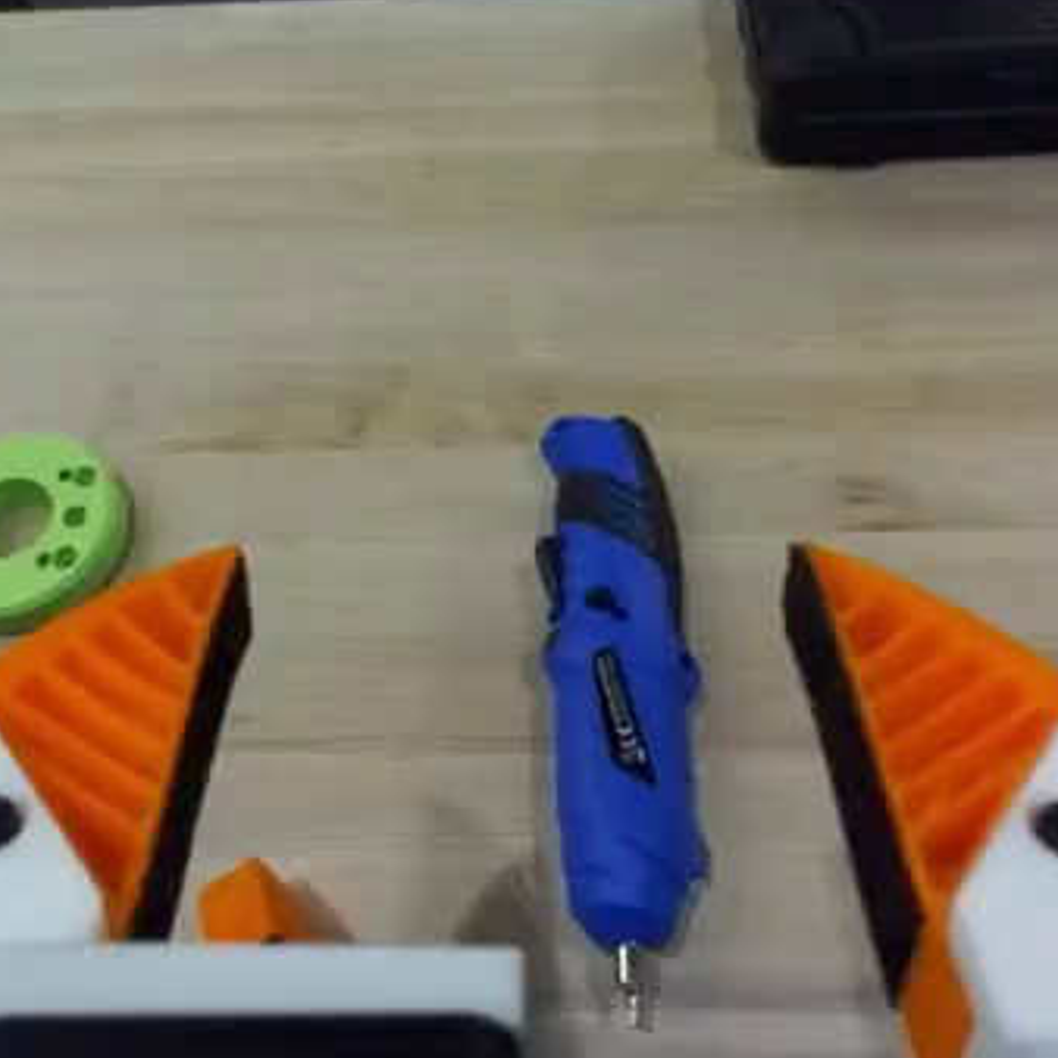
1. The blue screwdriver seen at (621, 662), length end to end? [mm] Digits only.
216
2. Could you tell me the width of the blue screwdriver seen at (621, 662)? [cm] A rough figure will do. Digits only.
5
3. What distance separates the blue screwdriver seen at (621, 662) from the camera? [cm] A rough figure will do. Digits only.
40
